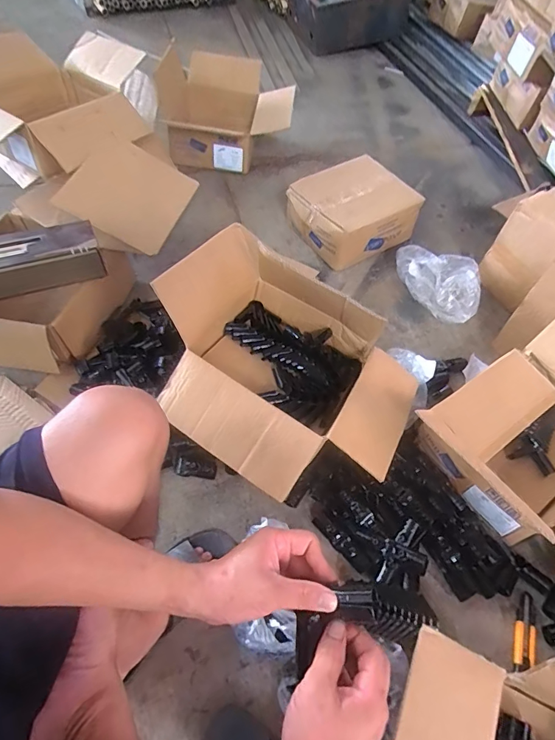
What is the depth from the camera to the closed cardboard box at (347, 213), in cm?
124.0
